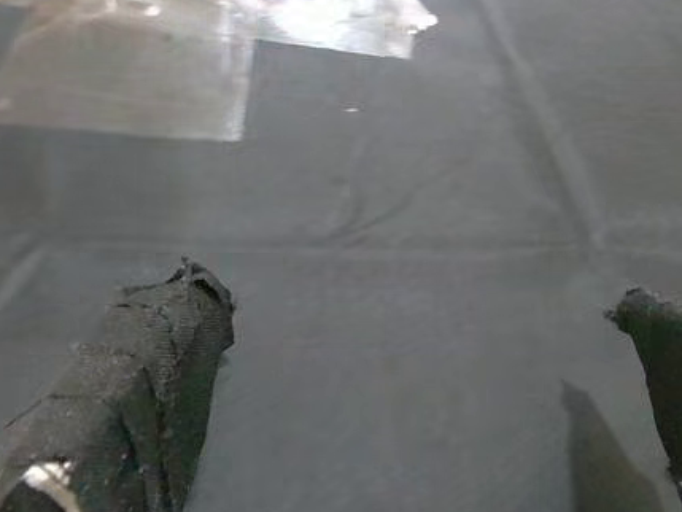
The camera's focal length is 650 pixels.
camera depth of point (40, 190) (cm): 14.4
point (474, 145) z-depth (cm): 17.8
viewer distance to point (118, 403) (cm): 6.8
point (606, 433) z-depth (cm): 12.5
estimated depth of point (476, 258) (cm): 15.1
